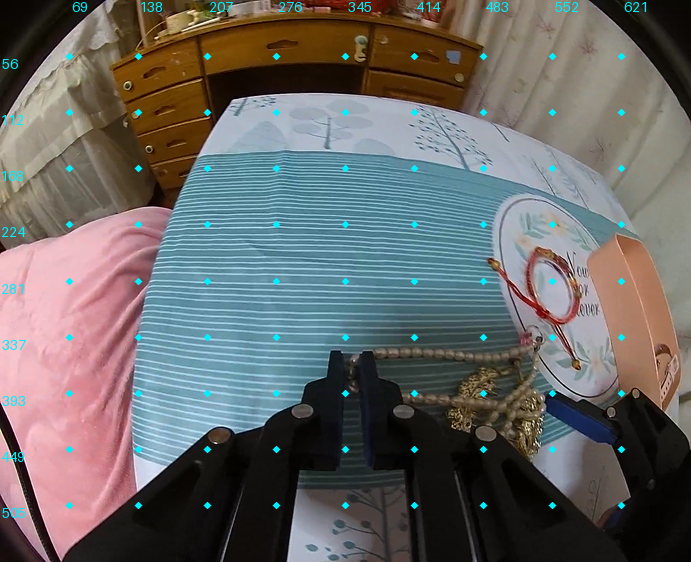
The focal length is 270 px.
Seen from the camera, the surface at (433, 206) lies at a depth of 18 cm.
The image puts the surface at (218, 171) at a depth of 18 cm.
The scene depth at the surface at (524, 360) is 14 cm.
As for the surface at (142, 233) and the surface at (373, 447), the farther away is the surface at (142, 233).
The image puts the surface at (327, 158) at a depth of 19 cm.
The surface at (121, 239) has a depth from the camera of 28 cm.
